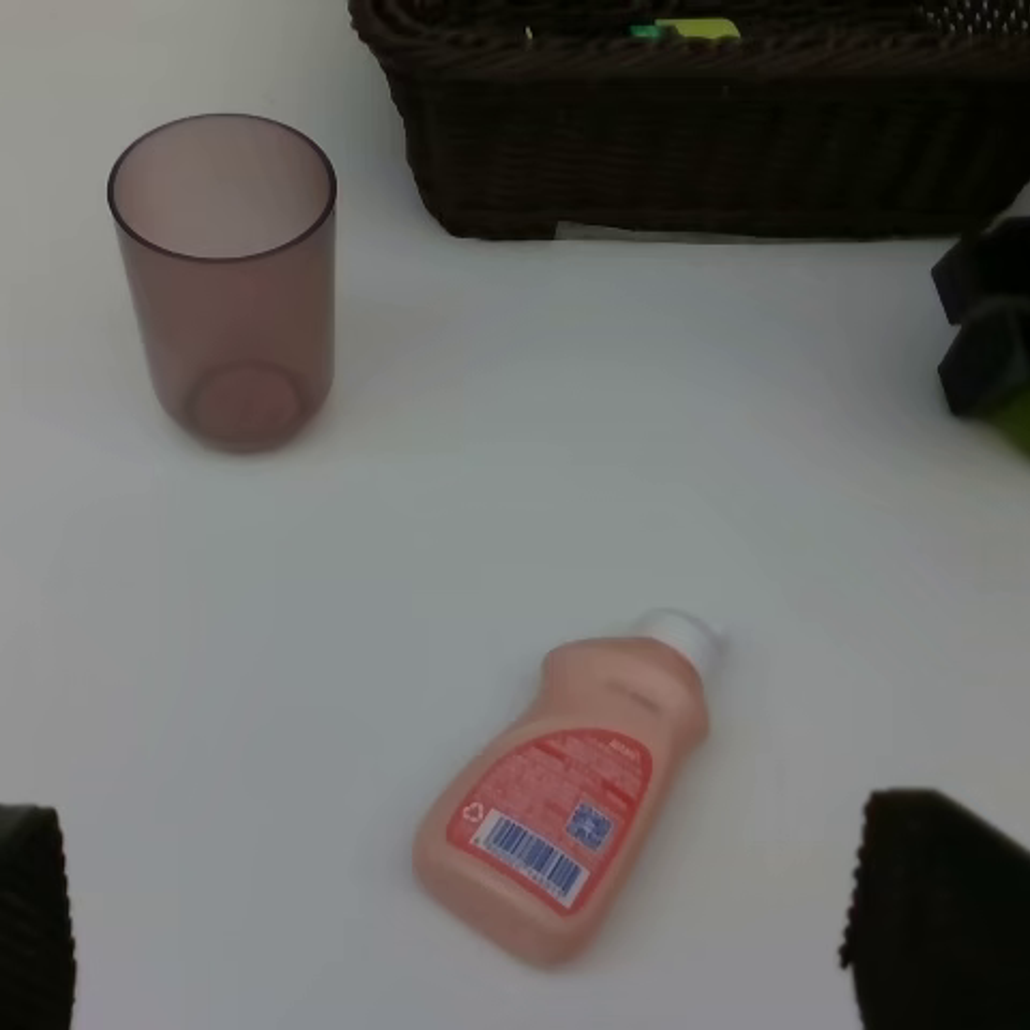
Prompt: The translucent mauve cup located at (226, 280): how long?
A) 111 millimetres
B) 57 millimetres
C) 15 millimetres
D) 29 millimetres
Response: A

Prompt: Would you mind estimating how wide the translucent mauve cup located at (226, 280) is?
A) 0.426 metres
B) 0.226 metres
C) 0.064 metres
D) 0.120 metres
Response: C

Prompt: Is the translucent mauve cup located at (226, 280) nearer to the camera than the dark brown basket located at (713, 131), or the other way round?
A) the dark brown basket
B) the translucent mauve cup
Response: B

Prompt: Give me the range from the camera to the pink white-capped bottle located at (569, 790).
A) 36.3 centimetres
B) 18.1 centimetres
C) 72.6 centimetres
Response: A

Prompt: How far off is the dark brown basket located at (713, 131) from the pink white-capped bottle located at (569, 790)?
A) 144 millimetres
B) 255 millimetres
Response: B

